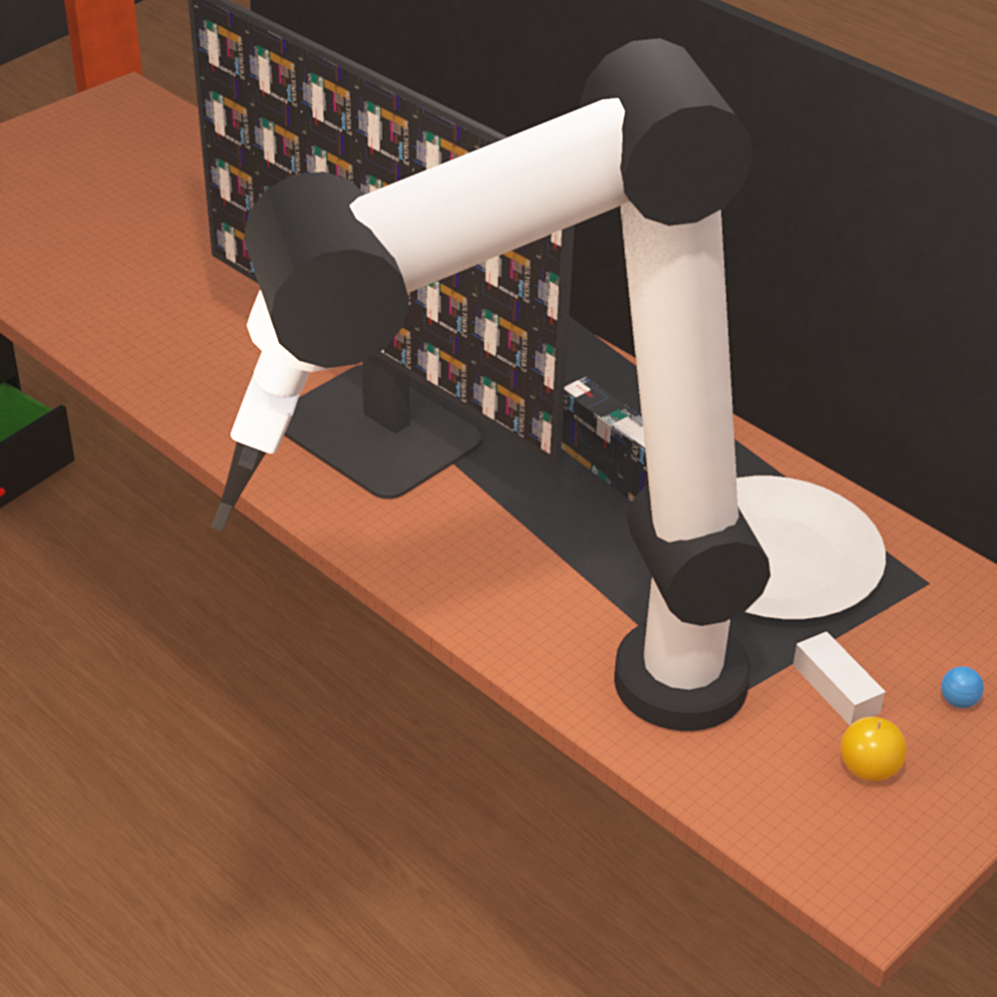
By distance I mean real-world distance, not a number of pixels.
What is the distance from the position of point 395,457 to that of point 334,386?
159mm

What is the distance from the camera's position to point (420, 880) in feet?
8.558

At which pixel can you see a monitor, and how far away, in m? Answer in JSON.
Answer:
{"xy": [451, 323], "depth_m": 1.985}

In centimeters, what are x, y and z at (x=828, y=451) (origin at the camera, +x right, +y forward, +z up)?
(45.6, 251.6, 6.5)

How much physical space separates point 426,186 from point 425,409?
2.779 ft

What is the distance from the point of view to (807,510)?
2092 mm

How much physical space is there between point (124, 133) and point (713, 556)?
1430 mm

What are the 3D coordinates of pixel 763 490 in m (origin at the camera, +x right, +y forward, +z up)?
(0.307, 2.108, 0.010)

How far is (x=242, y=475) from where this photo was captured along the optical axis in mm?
1525

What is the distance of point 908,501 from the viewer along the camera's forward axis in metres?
2.449

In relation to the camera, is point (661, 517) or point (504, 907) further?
point (504, 907)

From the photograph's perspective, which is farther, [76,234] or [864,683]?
[76,234]

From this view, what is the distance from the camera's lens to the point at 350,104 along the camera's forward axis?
6.333 ft

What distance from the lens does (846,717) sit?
185.2 centimetres

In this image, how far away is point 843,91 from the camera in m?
2.213

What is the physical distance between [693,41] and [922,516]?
0.699 metres

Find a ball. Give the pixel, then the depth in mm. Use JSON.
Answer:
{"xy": [962, 687], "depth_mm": 1846}

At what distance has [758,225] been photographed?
7.931 feet
